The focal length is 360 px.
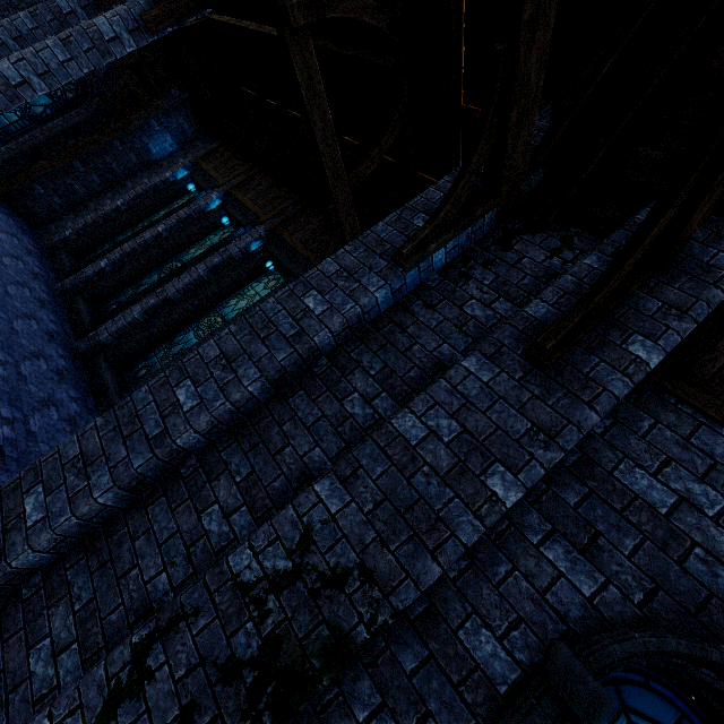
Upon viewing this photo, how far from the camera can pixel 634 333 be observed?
276cm

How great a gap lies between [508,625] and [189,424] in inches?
110

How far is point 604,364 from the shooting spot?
2.67 m

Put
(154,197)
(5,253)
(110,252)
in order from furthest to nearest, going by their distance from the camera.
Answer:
(154,197), (110,252), (5,253)

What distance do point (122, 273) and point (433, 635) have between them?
472 inches

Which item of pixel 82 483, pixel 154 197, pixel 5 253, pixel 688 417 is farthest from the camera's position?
pixel 154 197

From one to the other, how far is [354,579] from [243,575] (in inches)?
30.1

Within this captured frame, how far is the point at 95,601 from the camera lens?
111 inches

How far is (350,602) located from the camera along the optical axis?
7.29 ft

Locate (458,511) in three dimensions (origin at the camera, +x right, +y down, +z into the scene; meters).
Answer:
(0.63, 0.98, 2.36)

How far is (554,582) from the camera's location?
2295 millimetres

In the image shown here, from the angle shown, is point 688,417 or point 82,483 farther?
point 82,483

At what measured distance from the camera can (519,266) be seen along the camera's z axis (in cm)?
370

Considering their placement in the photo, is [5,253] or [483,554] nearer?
[483,554]

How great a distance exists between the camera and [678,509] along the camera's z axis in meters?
2.36

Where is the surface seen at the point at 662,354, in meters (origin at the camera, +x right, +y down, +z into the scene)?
(2.20, -0.05, 2.65)

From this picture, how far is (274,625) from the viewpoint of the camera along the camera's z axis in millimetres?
2242

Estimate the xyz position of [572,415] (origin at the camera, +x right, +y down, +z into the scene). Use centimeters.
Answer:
(147, 38, 253)

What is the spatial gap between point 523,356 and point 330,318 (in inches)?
68.0

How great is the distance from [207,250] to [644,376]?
10.6m

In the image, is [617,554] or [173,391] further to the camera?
[173,391]

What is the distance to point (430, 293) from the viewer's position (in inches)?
148

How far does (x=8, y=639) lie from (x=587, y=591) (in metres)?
4.24
